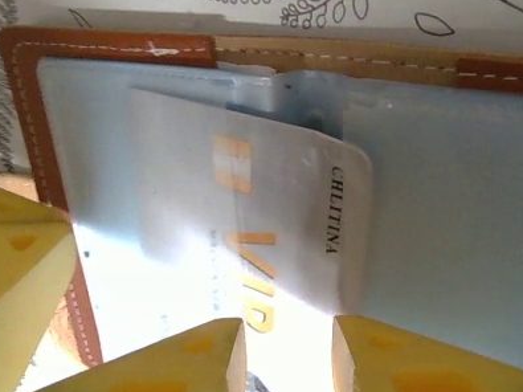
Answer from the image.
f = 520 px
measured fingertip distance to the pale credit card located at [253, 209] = 25 millimetres
